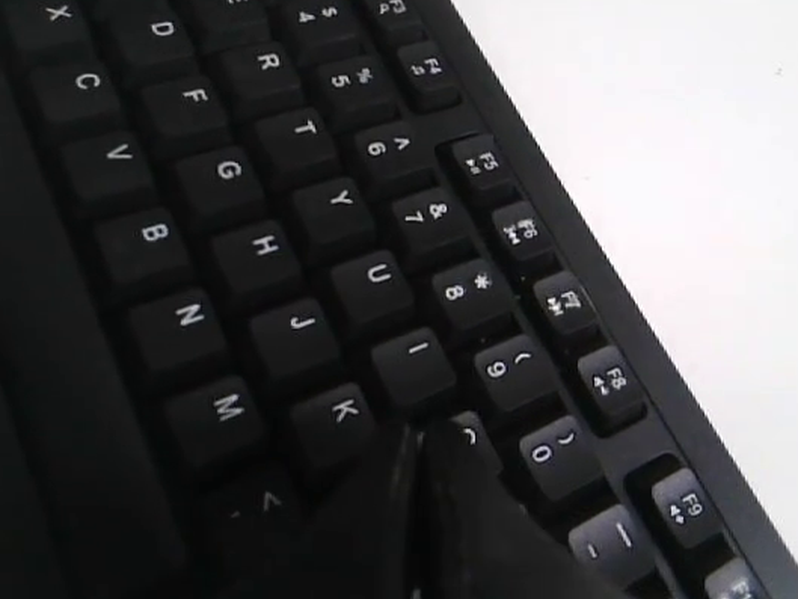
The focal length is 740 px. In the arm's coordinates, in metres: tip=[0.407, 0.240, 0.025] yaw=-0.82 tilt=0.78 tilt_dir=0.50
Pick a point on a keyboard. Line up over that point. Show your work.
Keyboard: pixel (230, 171)
Where the gripper would land: (391, 527)
Offset right in the image ≈ -0.037 m
Offset up in the image ≈ 0.070 m
Image right, in the arm's axes = (cos(yaw), sin(yaw)) = (cos(-0.82), sin(-0.82)) = (0.682, -0.731)
Image up, in the arm's axes = (-sin(yaw), cos(yaw)) = (0.731, 0.682)
Move = offset right × image right + offset up × image up = -0.037 × (0.682, -0.731) + 0.070 × (0.731, 0.682) = (0.026, 0.075) m
Target = tip + move = (0.407, 0.240) + (0.026, 0.075) = (0.433, 0.315) m
Length of the move = √(0.026² + 0.075²) = 0.079 m
Lined up already (within 0.02 m)? 0.079 ≥ 0.02, so no
